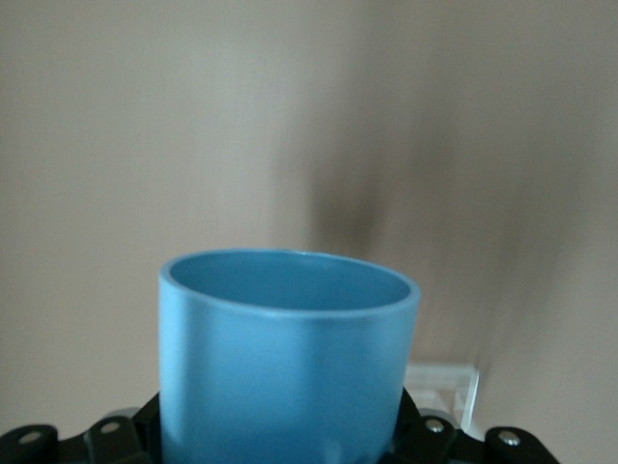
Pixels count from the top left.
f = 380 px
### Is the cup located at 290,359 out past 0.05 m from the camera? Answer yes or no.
Yes.

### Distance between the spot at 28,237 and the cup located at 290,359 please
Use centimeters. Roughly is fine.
37 cm.

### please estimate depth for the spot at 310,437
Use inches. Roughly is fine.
4 in.

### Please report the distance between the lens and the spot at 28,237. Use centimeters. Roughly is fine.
36 cm.

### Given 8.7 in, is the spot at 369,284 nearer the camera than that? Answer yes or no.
Yes.

